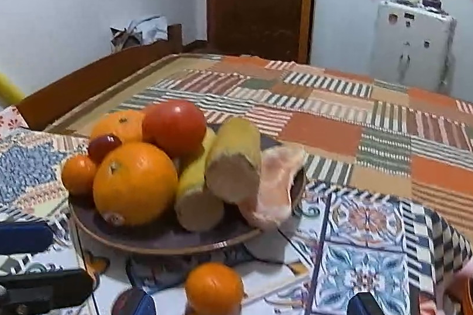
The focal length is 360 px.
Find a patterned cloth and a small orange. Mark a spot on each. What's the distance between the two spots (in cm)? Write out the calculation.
Patterned cloth: pixel (433, 149), depth: about 79.6 cm
Small orange: pixel (212, 286), depth: about 19.9 cm
Gap across the image: about 51.1 cm
Depth gap = 79.6 - 19.9 = 59.7 cm
Distance = sqrt(gap across the image^2 + depth gap^2) = sqrt(51.1^2 + 59.7^2) = 78.6 cm
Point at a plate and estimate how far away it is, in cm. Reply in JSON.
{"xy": [160, 238], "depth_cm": 24.9}
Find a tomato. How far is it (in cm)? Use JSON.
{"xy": [176, 125], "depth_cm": 26.0}
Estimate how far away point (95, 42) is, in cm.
169.8
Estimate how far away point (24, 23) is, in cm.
120.3
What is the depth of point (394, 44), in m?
1.481
